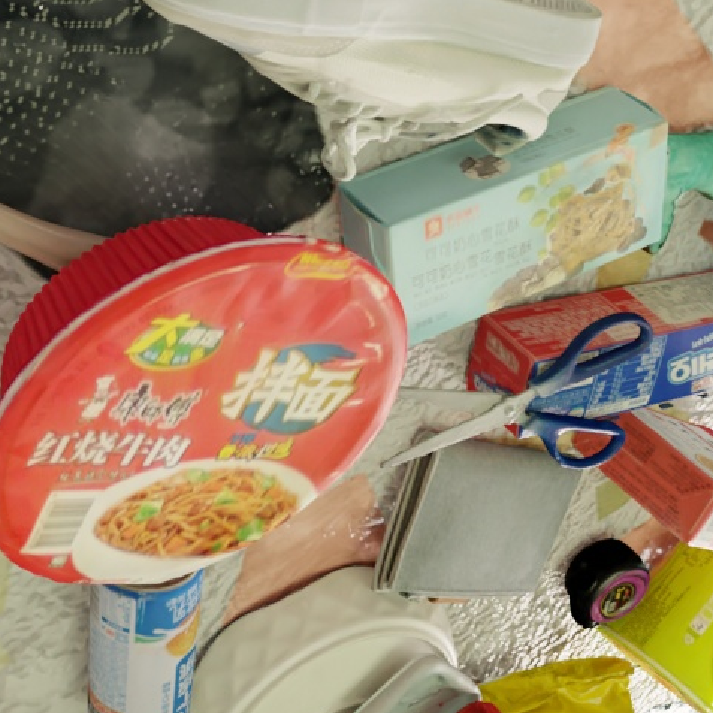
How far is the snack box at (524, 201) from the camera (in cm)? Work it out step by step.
Opposite edges: (349, 247), (667, 122)
Real size ≈ 17.4 cm
Apparent size = √((667 − 349)² + (247 − 122)²) = 342 px
Focal length ≈ 1370 px
Depth = focal length × real size ÷ apparent size = 1370 × 17.4 ÷ 342 = 69.7 cm
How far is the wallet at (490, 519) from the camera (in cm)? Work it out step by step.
Opposite edges: (375, 584), (580, 473)
Real size ≈ 14.2 cm
Apparent size = √((580 − 375)² + (584 − 473)²) = 233 px
Depth = focal length × real size ÷ apparent size = 1370 × 14.2 ÷ 233 = 83.5 cm
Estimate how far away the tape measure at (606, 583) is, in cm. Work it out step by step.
Opposite edges: (606, 538), (606, 623)
Real size ≈ 5.9 cm
Apparent size = 623 − 538 = 85 px
Depth = focal length × real size ÷ apparent size = 1370 × 5.9 ÷ 85 = 95.1 cm
